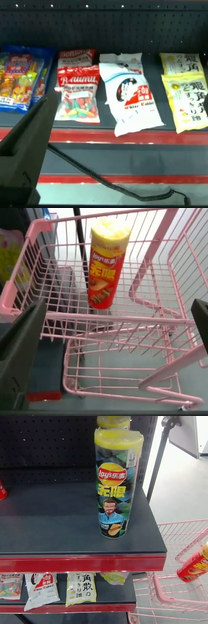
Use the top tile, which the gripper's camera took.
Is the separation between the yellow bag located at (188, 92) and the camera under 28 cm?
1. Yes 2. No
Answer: 2
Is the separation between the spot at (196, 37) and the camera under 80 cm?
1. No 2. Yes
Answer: 2
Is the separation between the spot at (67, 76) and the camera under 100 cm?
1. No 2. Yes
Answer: 2
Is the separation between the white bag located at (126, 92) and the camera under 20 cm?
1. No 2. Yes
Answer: 1
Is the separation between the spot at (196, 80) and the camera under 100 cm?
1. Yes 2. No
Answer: 1
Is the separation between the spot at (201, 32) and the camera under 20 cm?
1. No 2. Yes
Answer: 1
